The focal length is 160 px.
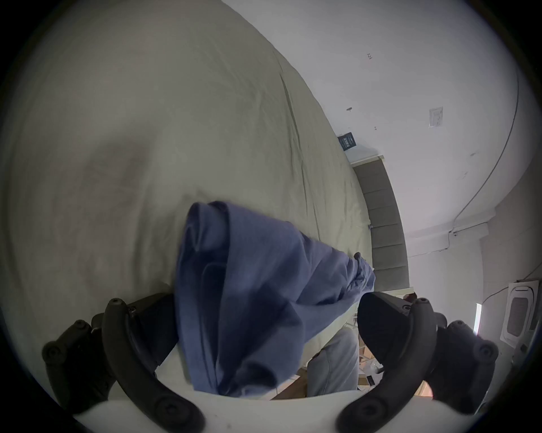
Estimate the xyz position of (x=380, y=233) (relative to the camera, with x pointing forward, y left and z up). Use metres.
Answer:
(1.022, -0.825, -0.121)

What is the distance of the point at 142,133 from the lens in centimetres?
7.3

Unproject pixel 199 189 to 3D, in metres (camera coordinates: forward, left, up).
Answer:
(0.106, 0.051, 0.020)

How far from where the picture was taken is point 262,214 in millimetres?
145

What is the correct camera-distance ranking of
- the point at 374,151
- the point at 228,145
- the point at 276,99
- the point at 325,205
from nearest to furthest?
the point at 228,145 < the point at 276,99 < the point at 325,205 < the point at 374,151

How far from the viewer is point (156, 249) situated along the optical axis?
0.249ft

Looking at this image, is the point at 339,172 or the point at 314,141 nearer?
the point at 314,141

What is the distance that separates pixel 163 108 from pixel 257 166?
107mm

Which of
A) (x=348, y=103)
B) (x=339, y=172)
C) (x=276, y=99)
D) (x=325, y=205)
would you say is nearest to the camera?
(x=276, y=99)

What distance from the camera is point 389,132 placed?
0.984 meters

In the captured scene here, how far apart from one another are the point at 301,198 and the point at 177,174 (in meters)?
0.178

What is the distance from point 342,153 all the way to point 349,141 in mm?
444

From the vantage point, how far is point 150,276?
0.069 m

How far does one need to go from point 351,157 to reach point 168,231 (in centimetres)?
161.9

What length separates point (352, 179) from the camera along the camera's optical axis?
3.135ft

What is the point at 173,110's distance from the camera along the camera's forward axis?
9.1 cm

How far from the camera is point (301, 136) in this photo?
0.298 m

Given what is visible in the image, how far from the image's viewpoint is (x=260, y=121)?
0.609 feet

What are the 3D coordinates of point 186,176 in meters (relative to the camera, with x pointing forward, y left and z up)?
(0.098, 0.058, 0.028)

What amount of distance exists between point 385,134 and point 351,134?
32.9 cm

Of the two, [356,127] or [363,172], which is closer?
[356,127]

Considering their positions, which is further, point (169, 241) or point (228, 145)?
point (228, 145)
